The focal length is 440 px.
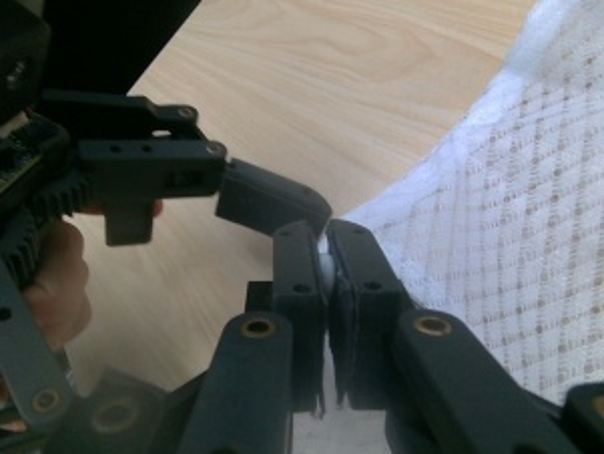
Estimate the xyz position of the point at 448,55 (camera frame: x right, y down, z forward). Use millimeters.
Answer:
(67, -79, 204)

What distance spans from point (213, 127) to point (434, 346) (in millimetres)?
242

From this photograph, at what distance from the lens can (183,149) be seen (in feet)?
0.488

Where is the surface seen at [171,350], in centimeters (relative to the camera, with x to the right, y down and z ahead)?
(-6.7, 6.3, 21.9)

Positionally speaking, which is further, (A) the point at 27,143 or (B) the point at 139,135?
(B) the point at 139,135

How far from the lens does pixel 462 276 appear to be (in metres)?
0.148

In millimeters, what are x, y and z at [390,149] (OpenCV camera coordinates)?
(39, -35, 198)

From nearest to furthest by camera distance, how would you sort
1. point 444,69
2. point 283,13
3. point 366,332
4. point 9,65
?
1. point 366,332
2. point 9,65
3. point 444,69
4. point 283,13

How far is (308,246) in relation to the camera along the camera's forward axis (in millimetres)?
93

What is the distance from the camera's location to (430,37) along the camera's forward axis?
0.214m

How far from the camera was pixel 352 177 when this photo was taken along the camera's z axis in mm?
203

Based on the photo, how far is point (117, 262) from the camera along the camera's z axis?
27.5 centimetres

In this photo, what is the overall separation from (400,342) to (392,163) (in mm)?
137

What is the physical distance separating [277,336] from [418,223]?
4.35 inches

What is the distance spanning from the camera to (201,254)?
0.774 feet

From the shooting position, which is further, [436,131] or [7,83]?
[436,131]

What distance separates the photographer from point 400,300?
0.246ft

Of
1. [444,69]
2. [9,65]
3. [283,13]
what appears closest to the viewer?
[9,65]

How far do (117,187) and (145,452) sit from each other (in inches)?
4.52

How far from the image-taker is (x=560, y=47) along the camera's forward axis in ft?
0.490

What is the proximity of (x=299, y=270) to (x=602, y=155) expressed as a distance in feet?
0.371

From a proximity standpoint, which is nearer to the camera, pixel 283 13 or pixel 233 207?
pixel 233 207

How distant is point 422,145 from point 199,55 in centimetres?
21.2
